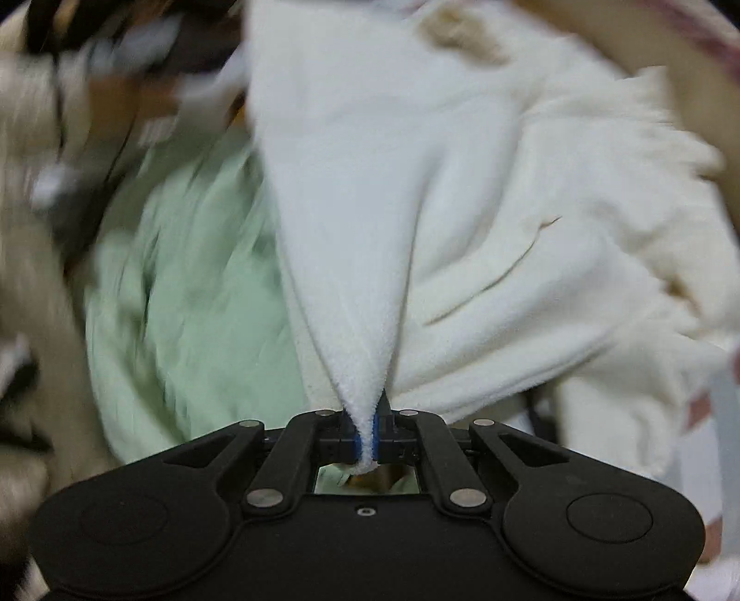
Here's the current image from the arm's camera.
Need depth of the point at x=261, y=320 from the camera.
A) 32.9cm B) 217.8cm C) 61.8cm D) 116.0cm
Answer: A
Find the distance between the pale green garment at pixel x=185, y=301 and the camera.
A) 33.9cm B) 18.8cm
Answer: A
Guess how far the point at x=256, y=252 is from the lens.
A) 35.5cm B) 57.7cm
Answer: A
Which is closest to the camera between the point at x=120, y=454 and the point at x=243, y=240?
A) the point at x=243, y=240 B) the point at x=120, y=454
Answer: B
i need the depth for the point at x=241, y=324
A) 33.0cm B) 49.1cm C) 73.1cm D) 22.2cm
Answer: A
